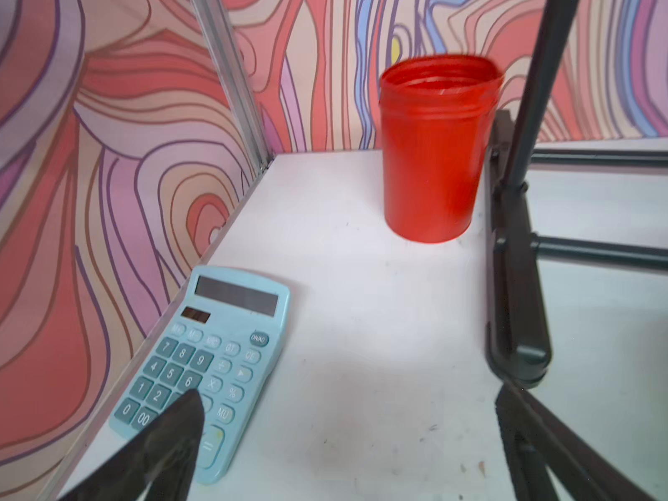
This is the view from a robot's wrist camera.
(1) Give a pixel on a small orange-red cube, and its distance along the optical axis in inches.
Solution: I can't see the small orange-red cube here.
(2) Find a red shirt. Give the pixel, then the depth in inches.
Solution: I don't see a red shirt.
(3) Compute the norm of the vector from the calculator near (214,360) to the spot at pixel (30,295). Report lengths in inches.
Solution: 6.6 in.
